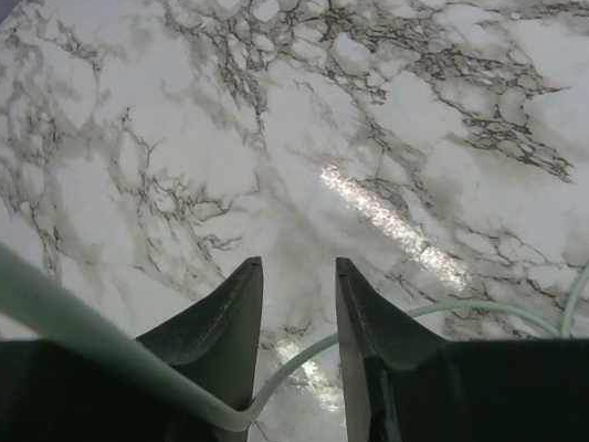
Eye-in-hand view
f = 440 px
Prompt: Which one is less deep in the scene, the point at (139, 188) or the point at (111, 1)?
Response: point at (139, 188)

Prompt: Is the point at (464, 260) further away from the camera than the point at (218, 157)?
Response: No.

Prompt: I'm trying to tell which is farther from the camera, the point at (28, 51) or the point at (140, 273).
Response: point at (28, 51)

